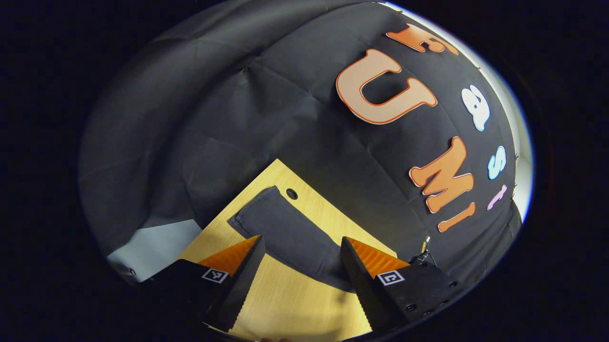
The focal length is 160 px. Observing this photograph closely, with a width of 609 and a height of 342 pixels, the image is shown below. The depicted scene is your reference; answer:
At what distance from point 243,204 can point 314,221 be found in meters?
0.309

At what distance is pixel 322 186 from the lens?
29.33 inches

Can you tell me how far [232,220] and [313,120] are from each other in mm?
493

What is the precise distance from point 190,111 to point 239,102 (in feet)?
0.649

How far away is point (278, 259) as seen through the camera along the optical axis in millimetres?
352

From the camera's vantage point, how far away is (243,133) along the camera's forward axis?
592mm

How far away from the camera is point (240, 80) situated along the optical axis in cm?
41.8

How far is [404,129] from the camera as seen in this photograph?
1.475 ft

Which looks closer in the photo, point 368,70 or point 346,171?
point 368,70

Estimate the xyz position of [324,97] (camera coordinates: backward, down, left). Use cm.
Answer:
(-50.3, -33.3, -7.9)

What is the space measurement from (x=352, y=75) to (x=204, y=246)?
0.720m

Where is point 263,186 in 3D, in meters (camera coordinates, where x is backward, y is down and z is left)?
(-0.546, 0.052, 0.150)

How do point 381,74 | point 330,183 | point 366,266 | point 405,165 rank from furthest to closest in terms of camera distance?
point 330,183
point 405,165
point 381,74
point 366,266

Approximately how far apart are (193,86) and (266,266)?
61.1 cm

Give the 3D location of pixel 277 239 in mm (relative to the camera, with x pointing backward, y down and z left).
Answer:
(-404, 215, 78)

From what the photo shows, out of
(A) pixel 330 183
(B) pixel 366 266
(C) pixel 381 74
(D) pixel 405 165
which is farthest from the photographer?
(A) pixel 330 183

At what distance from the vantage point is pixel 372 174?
607mm

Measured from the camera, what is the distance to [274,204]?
1.634ft

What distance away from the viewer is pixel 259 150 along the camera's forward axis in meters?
0.684

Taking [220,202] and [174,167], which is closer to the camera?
[174,167]

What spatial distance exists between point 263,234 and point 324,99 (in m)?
0.562

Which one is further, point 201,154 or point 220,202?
point 220,202

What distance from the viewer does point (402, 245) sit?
0.802 m
